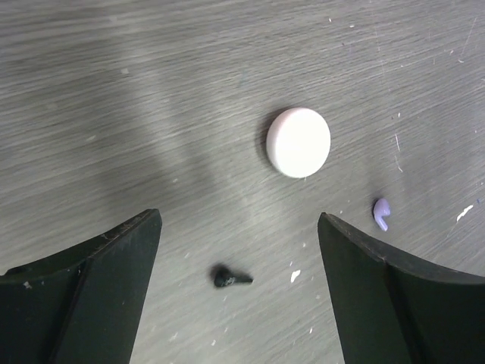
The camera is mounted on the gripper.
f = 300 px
Operator: Measured only along the gripper's pointing direction, how far away from the fingertips is the lilac stemmed earbud, in cm? Reply in plain English.
Robot: The lilac stemmed earbud is 7.1 centimeters ahead.
Operator: To get my fingers lined up with the lilac stemmed earbud, which way and how far do I move sideways, in cm? Reply in plain English.
Robot: It's 12.8 centimeters to the right.
